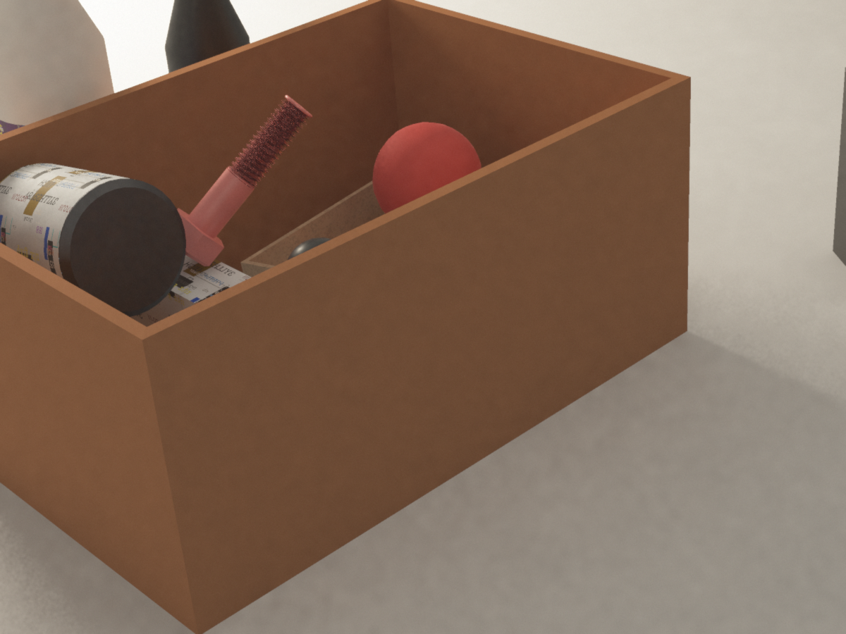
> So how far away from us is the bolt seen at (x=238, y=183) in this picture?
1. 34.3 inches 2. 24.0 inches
1. 34.3 inches
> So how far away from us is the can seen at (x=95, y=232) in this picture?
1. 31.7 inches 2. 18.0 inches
1. 31.7 inches
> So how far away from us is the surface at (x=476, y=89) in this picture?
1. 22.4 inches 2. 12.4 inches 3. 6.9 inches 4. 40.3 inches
4. 40.3 inches
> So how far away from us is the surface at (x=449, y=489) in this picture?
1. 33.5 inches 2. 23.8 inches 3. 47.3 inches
1. 33.5 inches
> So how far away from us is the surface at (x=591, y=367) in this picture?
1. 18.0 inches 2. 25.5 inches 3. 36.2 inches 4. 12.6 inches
3. 36.2 inches
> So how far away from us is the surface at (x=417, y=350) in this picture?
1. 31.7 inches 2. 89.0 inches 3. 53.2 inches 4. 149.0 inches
1. 31.7 inches
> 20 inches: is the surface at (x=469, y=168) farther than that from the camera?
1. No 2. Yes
2. Yes
